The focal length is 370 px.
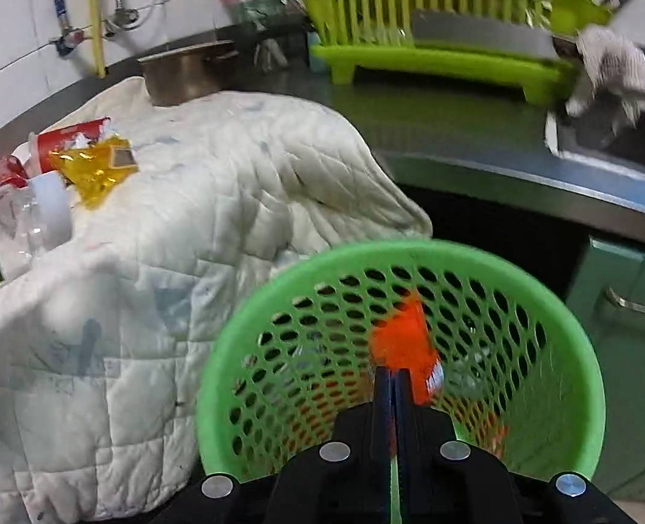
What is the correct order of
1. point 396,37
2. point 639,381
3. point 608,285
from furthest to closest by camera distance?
point 396,37, point 639,381, point 608,285

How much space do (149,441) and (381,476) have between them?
0.288m

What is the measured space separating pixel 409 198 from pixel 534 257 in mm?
140

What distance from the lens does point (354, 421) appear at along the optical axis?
94 millimetres

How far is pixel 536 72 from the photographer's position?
36.5 centimetres

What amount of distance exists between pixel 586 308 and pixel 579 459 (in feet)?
0.689

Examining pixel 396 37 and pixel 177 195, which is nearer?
pixel 177 195

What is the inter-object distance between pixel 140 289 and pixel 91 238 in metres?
0.070

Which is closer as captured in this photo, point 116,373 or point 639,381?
point 116,373

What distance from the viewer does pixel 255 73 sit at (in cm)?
70.5

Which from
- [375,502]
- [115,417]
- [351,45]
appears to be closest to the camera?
[375,502]

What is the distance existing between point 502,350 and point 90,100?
818 mm

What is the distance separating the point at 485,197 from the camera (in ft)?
1.001

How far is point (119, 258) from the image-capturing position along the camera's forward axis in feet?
0.837

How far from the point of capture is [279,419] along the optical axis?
0.310 m

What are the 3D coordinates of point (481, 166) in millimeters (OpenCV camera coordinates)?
(134, -84, 294)

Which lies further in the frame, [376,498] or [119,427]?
[119,427]

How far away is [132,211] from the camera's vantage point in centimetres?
29.4

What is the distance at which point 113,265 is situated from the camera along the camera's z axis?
0.251m

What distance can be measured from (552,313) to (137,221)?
0.333 meters

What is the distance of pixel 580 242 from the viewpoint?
0.951ft

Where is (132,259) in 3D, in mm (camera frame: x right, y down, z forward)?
(-147, -4, 261)

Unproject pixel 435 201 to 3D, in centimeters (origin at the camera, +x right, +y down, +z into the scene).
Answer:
(11.0, -6.1, 35.2)
